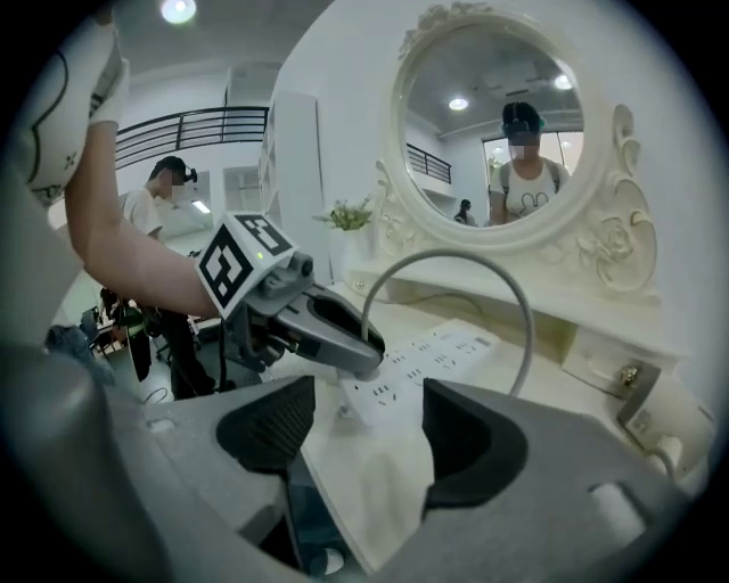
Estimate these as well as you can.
(1) Of the two, the point at (x=284, y=279) and the point at (x=414, y=320), which is closest to the camera? Use a full sentence.
Solution: For the point at (x=284, y=279) versus the point at (x=414, y=320), closer to the camera is the point at (x=284, y=279).
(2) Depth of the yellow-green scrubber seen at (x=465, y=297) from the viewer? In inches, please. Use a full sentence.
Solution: I don't see the yellow-green scrubber anywhere in the frame.
(3) How far away does the strip seen at (x=439, y=353) sit from the point where this was shot? In inches, please. Use a full sentence.
Solution: The strip seen at (x=439, y=353) appears at a camera distance of 7.9 inches.
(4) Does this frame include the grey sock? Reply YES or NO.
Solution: NO
(5) Estimate how far the point at (x=268, y=179) lies from the point at (x=401, y=224) in the physical scene. In inches, please. Use a full sentence.
Solution: A string stretched from the point at (x=401, y=224) to the point at (x=268, y=179) would measure 59.3 inches.
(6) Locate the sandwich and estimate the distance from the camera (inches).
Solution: I can't see the sandwich here.
